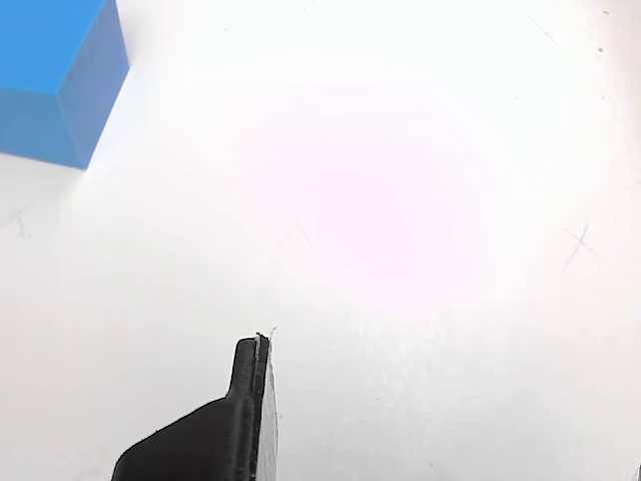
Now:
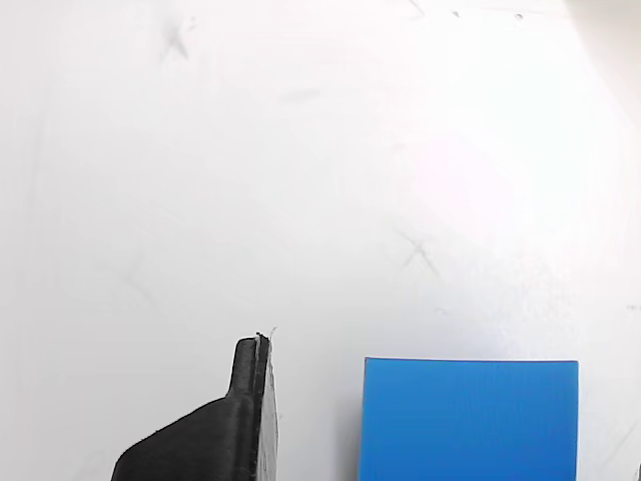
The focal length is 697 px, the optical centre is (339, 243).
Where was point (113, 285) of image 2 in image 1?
out of view
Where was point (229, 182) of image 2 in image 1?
out of view
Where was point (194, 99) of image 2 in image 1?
out of view
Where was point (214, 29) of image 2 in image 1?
out of view
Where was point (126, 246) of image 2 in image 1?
out of view
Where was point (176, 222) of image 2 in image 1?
out of view
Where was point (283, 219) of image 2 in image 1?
out of view
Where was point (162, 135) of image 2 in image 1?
out of view
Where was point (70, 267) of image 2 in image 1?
out of view
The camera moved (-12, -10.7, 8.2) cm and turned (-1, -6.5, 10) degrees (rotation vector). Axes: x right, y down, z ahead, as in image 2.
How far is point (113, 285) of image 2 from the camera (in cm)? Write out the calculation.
Same point in image 1: out of view, so can't triangulate
Depth ≈ 23.2 cm
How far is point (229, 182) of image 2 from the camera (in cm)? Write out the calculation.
Same point in image 1: out of view, so can't triangulate
Depth ≈ 24.3 cm
